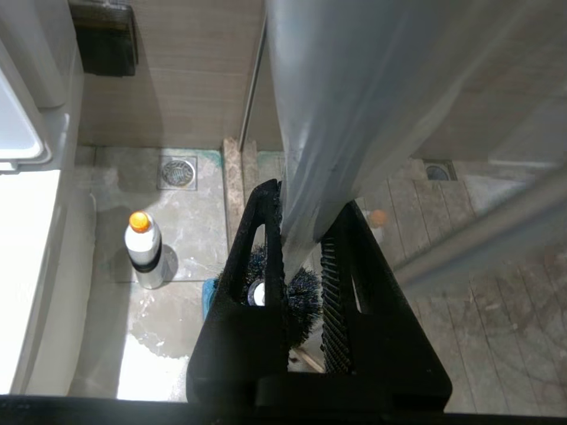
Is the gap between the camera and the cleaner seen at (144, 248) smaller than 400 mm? no
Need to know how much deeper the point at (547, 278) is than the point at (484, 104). 141 mm
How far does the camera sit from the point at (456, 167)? 1163 mm
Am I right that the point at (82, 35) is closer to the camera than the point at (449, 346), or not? yes
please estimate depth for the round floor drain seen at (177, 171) 985 mm
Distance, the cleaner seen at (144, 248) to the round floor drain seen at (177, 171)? 383 mm
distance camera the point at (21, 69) 388 mm
